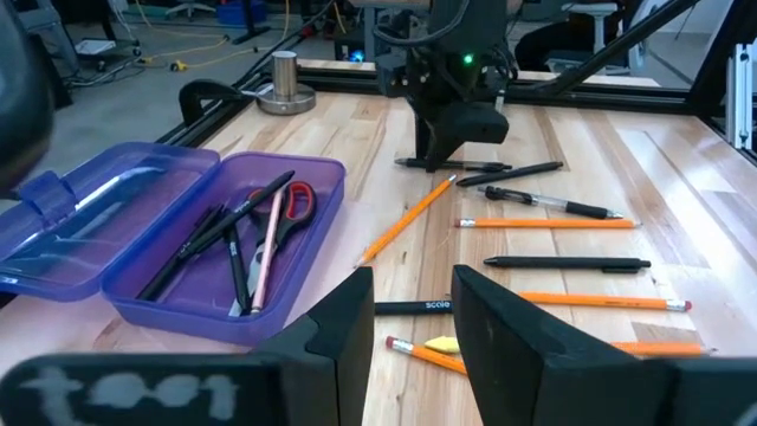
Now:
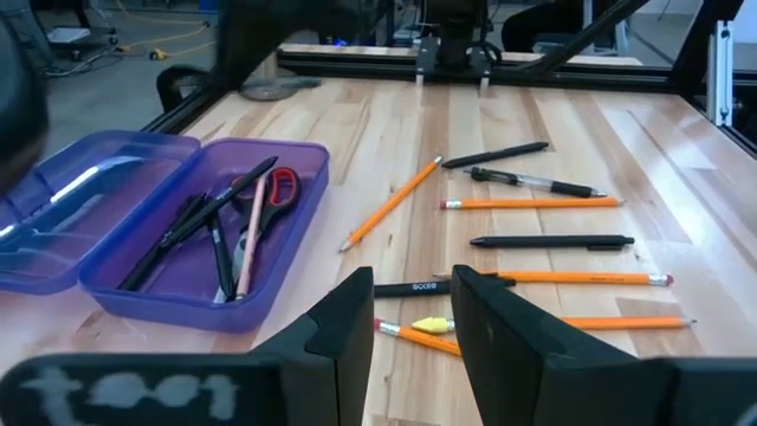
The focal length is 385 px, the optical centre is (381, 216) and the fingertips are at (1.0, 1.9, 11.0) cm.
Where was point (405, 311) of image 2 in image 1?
[418, 330]
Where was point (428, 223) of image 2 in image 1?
[442, 241]
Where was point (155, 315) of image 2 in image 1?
[172, 326]
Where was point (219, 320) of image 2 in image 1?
[235, 333]
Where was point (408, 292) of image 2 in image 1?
[421, 311]
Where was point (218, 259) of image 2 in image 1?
[234, 272]
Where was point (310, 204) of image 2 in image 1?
[325, 219]
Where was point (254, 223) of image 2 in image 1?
[271, 236]
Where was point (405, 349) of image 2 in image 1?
[417, 369]
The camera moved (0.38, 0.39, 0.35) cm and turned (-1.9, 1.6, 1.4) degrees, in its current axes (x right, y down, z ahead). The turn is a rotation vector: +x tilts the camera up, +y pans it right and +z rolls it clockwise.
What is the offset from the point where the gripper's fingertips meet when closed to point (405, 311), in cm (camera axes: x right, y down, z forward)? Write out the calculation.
Same point in image 1: (418, 330)
Lens distortion: small
Corrected for the turn = (418, 330) rotated by (1.9, -1.6, -1.4) degrees = (409, 315)
Disparity in x = 409 - 405 = 4 px, too small to triangulate
Estimated depth: about 29.0 cm
Right of the camera = (x - centre x) * depth / focal length = (405 - 381) * 29.0 / 385 = 1.8 cm
Down from the camera = (y - centre y) * depth / focal length = (311 - 216) * 29.0 / 385 = 7.2 cm
Offset = (right, down, depth) - fingertips = (1.8, 7.2, 29.0) - (1.0, 1.9, 11.0) = (0.8, 5.3, 18.0) cm
Between the fingers? no
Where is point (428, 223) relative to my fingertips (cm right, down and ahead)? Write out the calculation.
Same point in image 1: (442, 241)
Lens distortion: small
Corrected for the turn = (442, 241) rotated by (1.9, -1.6, -1.4) degrees = (431, 227)
Disparity in y = 227 - 223 = 4 px, too small to triangulate
Estimated depth: about 36.9 cm
Right of the camera = (x - centre x) * depth / focal length = (428 - 381) * 36.9 / 385 = 4.5 cm
Down from the camera = (y - centre y) * depth / focal length = (223 - 216) * 36.9 / 385 = 0.7 cm
Offset = (right, down, depth) - fingertips = (4.5, 0.7, 36.9) - (1.0, 1.9, 11.0) = (3.5, -1.2, 25.9) cm
Between the fingers? no
